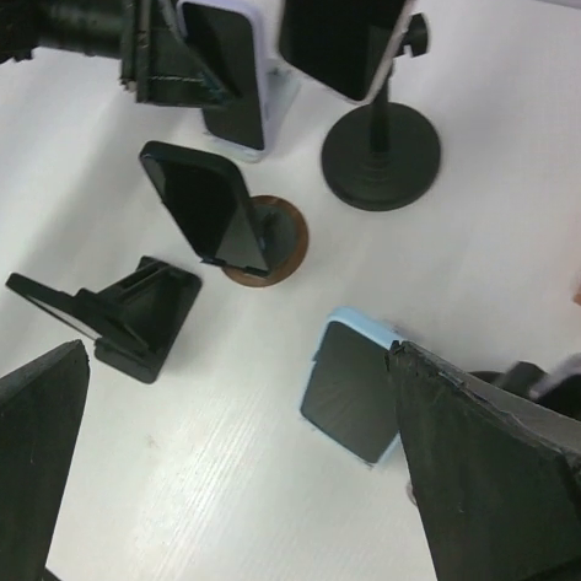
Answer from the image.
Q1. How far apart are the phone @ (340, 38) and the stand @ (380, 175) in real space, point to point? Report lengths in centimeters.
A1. Roughly 19.4 centimeters

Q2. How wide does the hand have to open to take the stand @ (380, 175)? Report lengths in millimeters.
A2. Roughly 109 millimeters

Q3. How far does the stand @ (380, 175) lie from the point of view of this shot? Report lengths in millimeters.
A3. Roughly 489 millimeters

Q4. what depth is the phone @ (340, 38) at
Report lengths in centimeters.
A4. Roughly 31.3 centimeters

